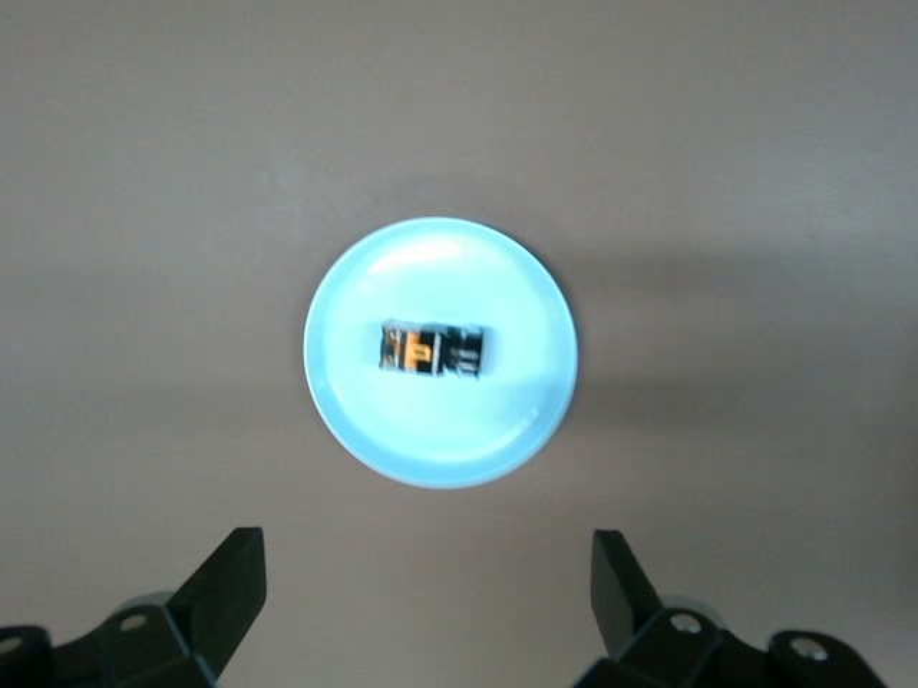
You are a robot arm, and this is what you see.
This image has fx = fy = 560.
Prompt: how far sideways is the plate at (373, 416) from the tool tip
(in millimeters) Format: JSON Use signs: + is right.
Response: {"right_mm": -55}

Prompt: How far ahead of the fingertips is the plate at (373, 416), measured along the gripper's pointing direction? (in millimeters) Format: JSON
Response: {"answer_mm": 236}

